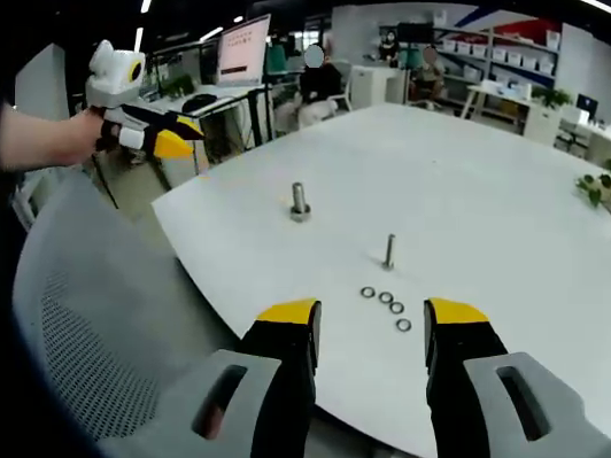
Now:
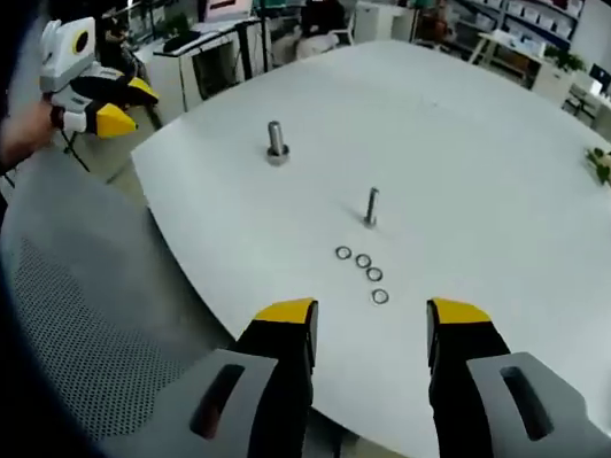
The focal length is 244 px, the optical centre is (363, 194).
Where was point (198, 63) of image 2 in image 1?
[204, 126]
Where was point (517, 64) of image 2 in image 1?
[507, 111]
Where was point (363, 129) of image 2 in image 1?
[373, 188]
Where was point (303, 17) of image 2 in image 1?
[302, 84]
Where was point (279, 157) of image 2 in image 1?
[301, 215]
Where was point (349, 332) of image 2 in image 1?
[379, 357]
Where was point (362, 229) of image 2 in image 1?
[383, 271]
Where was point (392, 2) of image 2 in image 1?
[384, 64]
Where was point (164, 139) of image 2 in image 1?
[183, 197]
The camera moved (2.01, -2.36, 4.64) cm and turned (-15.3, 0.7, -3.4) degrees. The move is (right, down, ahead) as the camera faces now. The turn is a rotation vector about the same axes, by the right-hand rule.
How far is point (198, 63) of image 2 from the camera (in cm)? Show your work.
Same point in image 1: (204, 126)
Lens distortion: too large to triangulate
Estimated depth ≈ 157.0 cm
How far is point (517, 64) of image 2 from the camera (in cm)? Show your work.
Same point in image 1: (507, 111)
Lens distortion: too large to triangulate
Estimated depth ≈ 348.1 cm
